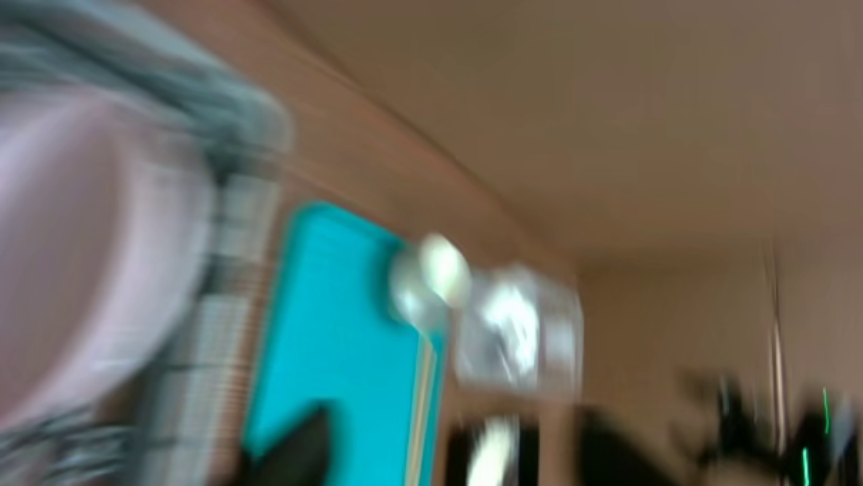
How far is the bowl @ (86, 271) beyond where the jaws currently end, along the gripper axis?
[1] 4 centimeters
[2] 2 centimeters
[3] 14 centimeters
[4] 7 centimeters
3
Need the left-right offset of the bowl @ (86, 271) wrt the fingertips.
[1] right by 20 centimeters
[2] left by 20 centimeters
2
